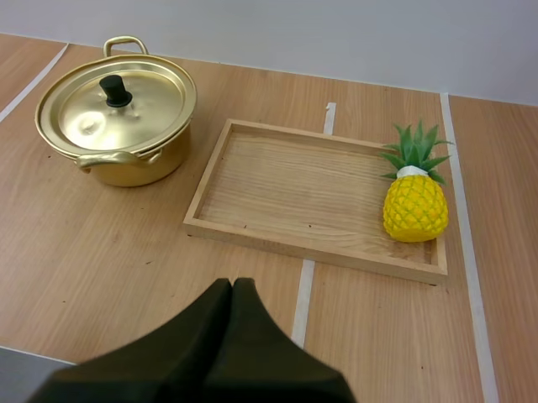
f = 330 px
Looking at this photo, is the pineapple at (415, 211) or the wooden tray at (298, 193) farther from where the picture was taken?

wooden tray

Looking at the pot at (116, 115), how wide is it? (in inches)

6.6

distance from camera to the pot at (116, 115)? (in inches)

13.5

What is the true 3D distance from the wooden tray at (298, 193) to the pineapple at (415, 211)? (in inches)

5.0

